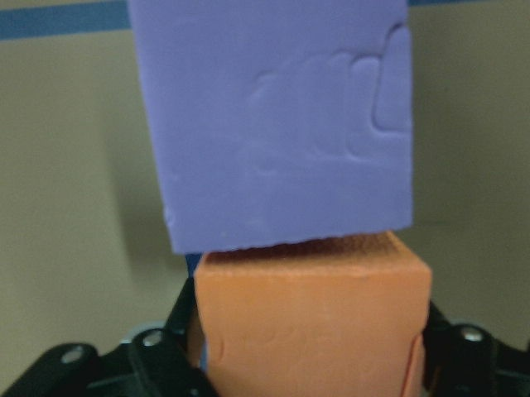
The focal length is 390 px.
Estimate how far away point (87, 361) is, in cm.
9.5
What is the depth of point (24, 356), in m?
0.167
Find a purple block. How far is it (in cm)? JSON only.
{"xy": [281, 124], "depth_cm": 7.6}
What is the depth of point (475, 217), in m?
0.156
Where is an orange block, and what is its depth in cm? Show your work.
Pixel: (315, 323)
Edges: (199, 314), (427, 314)
Size in pixels = 427 - 199 = 228 px
Actual size: about 5.8 cm
Distance = focal length * actual size / size in pixels = 390 * 5.8 / 228 = 9.9 cm
